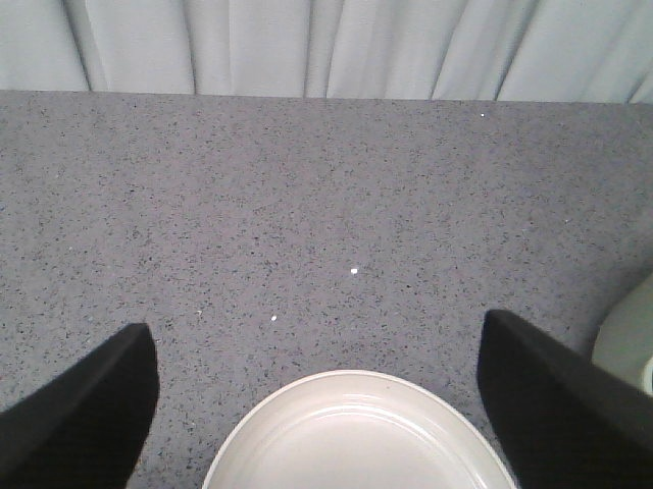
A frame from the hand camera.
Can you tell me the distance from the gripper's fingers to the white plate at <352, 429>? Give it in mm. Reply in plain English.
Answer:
About 254 millimeters.
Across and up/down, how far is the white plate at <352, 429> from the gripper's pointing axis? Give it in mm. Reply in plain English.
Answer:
Go 29 millimeters right and 188 millimeters down.
